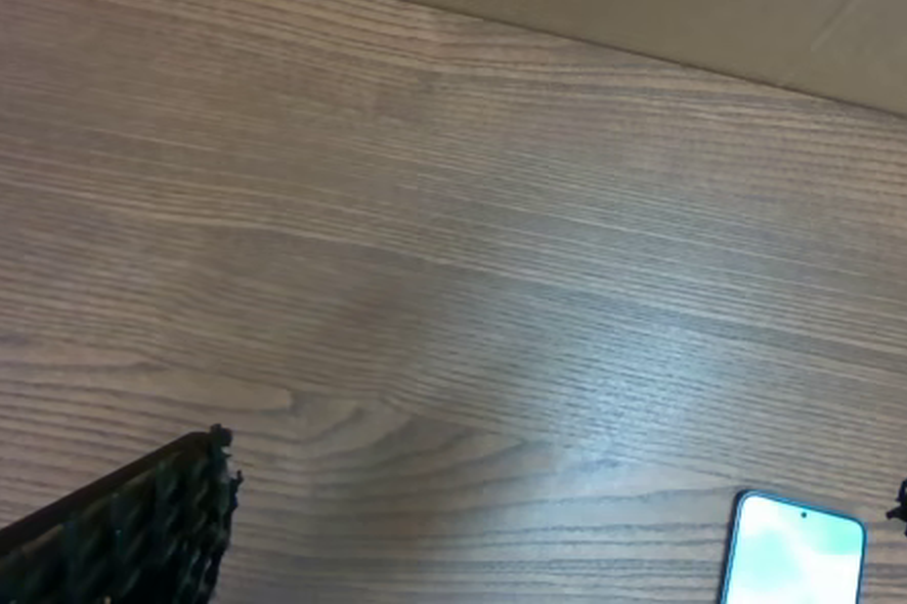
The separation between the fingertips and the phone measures 340mm.
